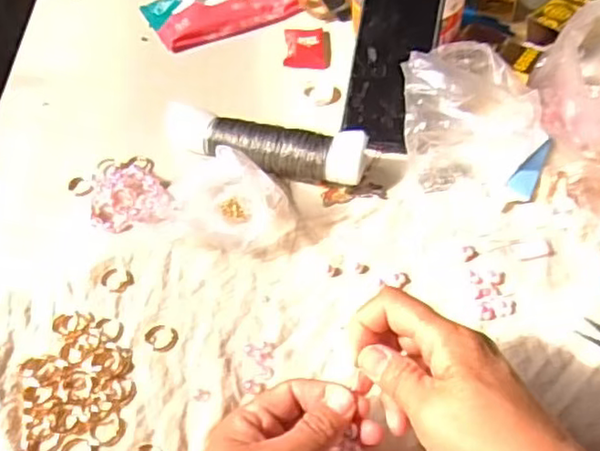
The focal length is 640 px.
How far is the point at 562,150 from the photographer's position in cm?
57.8

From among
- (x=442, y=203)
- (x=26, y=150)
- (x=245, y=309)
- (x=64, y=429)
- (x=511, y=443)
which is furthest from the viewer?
(x=26, y=150)

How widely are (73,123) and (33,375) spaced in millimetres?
278

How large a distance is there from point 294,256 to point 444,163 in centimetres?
16.4

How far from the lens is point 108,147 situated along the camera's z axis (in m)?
0.61

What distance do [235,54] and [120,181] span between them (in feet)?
0.71

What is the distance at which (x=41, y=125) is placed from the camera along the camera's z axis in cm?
63.0

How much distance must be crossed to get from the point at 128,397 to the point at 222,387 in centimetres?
6.5

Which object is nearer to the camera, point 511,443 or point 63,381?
point 511,443

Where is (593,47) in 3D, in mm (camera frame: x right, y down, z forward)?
(275, -167, 602)

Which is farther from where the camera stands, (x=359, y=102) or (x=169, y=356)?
(x=359, y=102)

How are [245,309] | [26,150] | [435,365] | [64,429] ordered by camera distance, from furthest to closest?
1. [26,150]
2. [245,309]
3. [64,429]
4. [435,365]

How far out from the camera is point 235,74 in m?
0.68

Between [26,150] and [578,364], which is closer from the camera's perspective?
[578,364]

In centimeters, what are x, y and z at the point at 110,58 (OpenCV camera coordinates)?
(-20.8, -18.3, 70.6)

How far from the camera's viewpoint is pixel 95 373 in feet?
1.48

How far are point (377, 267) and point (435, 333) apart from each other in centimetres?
17.0

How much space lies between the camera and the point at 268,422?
364 millimetres

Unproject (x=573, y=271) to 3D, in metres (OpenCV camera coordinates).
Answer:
(0.209, 0.035, 0.491)

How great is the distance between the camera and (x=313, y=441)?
342 millimetres

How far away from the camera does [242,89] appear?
66.3 cm

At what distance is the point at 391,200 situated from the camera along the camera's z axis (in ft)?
1.78

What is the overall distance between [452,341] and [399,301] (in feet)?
0.12
